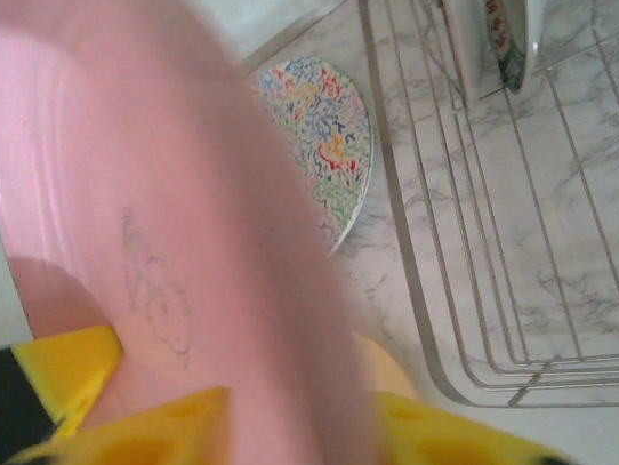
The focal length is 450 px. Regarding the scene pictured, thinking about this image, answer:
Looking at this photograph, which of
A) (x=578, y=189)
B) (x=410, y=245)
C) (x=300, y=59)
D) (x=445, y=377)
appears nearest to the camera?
(x=578, y=189)

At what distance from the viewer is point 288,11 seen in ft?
1.64

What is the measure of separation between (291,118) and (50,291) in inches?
13.88

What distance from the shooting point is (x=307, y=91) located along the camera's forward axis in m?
0.49

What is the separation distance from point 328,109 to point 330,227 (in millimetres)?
125

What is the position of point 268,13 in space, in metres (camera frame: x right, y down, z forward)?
(-0.045, -0.243, 0.496)

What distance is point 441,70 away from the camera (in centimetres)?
39.9

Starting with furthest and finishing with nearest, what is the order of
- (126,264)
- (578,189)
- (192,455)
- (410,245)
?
(410,245) > (578,189) > (126,264) > (192,455)

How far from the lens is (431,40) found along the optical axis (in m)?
0.41

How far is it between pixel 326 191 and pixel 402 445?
39.1 cm

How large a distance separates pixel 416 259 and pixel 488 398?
0.12 meters

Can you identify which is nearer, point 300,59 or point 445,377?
point 445,377

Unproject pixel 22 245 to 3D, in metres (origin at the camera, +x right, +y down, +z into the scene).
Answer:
(-0.127, 0.006, 0.193)

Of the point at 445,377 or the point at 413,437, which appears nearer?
the point at 413,437

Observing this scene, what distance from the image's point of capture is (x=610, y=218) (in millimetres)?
299

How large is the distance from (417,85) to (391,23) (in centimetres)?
8.0

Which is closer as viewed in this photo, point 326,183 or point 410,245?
point 410,245

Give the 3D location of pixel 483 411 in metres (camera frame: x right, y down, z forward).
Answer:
(0.129, 0.133, 0.334)

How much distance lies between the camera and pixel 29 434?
165mm

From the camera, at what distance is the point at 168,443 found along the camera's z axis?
0.07 meters

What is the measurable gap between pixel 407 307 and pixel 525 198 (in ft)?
0.42

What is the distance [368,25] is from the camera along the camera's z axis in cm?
46.5

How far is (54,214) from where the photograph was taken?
178mm
